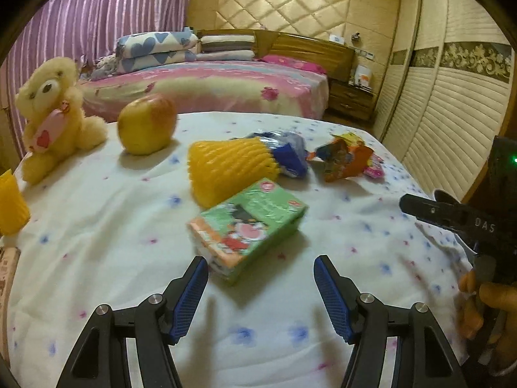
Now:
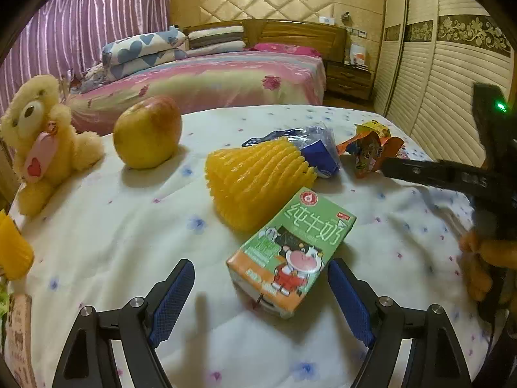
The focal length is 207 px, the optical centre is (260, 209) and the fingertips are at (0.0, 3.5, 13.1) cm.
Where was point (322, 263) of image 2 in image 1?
[265, 234]
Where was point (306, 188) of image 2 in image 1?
[267, 179]
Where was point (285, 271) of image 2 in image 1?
[232, 236]
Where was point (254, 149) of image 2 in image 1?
[227, 142]
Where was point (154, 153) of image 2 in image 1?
[149, 142]
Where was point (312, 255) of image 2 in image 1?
[258, 227]
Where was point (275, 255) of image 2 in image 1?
[227, 224]
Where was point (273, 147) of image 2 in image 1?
[243, 142]
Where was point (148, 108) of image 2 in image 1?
[149, 103]
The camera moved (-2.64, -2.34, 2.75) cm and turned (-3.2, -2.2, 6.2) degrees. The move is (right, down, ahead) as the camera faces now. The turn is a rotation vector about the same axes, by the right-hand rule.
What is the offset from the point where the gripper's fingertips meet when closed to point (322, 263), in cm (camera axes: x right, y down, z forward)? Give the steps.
Same point in image 1: (265, 234)
Lens distortion: small
With the camera's turn undone = (265, 234) rotated by (3.2, 2.2, -6.2) degrees = (275, 221)
Shift in x = 275 - 322 = -47 px
Pixels from centre = 275 - 260 = 15 px
Depth = (focal length * move right - pixels from centre * move ahead) / shift = (207 * (-2.64) - 15 * 2.75) / (-47) = (-546.48 - 41.25) / (-47) = -587.73 / (-47) = 12.5 cm
Right of the camera: about 4.0 cm
Down from the camera: about 3.5 cm
From the fingertips = (right, down, depth) - fingertips = (4.0, 3.5, 12.5) - (0.0, 3.5, 13.1) = (4.0, 0.0, -0.6) cm
If I closed now, would that point be between the fingertips? maybe
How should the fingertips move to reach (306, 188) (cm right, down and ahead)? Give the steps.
Same point in image 1: (267, 179)
Lens distortion: small
With the camera's turn undone = (267, 179) rotated by (3.2, 2.2, -6.2) degrees = (271, 166)
Shift in x = 271 - 306 = -35 px
Pixels from centre = 271 - 260 = 11 px
Depth = (focal length * move right - pixels from centre * move ahead) / shift = (207 * (-2.64) - 11 * 2.75) / (-35) = (-546.48 - 30.25) / (-35) = -576.73 / (-35) = 16.5 cm
Right of the camera = (x - centre x) * depth / focal length = (306 - 260) * 16.5 / 207 = 3.7 cm
Down from the camera = (y - centre y) * depth / focal length = (188 - 209) * 16.5 / 207 = -1.7 cm
From the fingertips = (right, down, depth) - fingertips = (3.7, -1.7, 16.5) - (0.0, 3.5, 13.1) = (3.7, -5.2, 3.4) cm
If I closed now, would that point be between the fingertips? no
